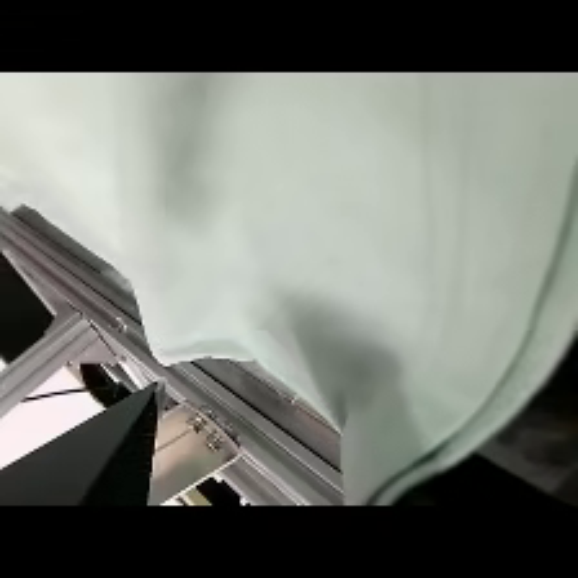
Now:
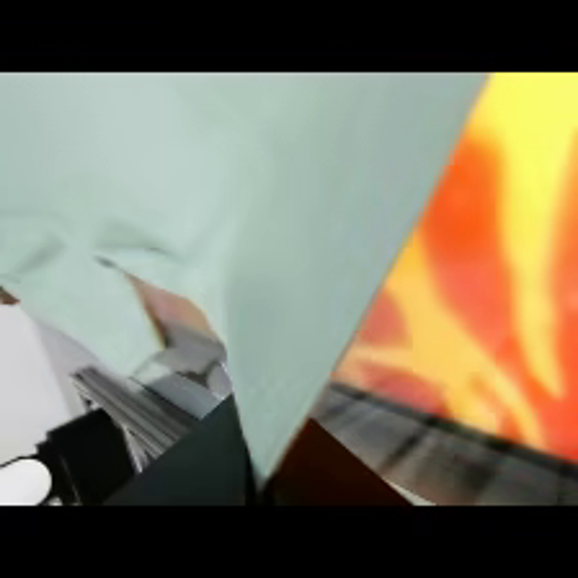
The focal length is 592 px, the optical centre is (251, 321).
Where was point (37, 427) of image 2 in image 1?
out of view
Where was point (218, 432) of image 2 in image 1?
on the gripper
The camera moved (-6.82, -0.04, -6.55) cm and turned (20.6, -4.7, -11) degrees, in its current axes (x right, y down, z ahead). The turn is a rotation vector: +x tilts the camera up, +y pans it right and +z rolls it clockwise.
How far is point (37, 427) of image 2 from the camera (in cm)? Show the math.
Same point in image 1: out of view, so can't triangulate
Estimated depth ≈ 117.1 cm
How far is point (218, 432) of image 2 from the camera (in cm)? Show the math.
Same point in image 1: it moves with the camera, so can't triangulate
Estimated depth ≈ 15.5 cm
